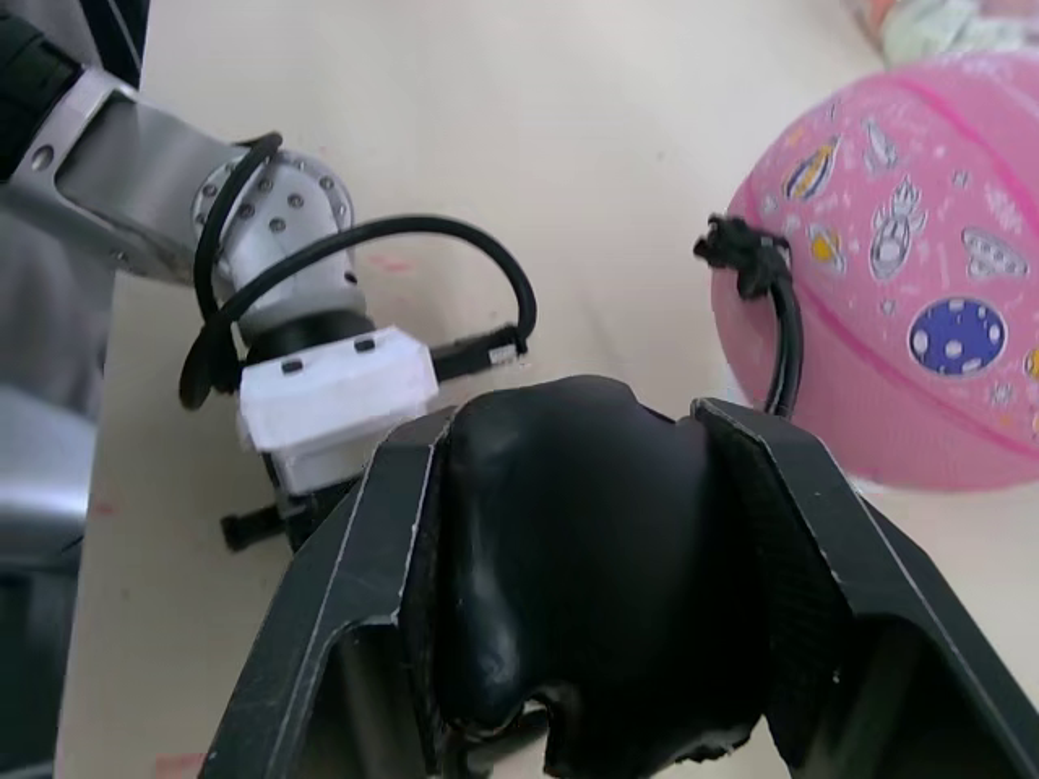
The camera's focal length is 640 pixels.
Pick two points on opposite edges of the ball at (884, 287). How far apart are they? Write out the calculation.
Real size ≈ 15.5 cm
Opposite edges: (884, 75), (884, 484)
Size in the image = 484 - 75 = 409 px
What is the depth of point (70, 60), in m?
0.219
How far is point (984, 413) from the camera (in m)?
0.204
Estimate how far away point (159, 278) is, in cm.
25.3
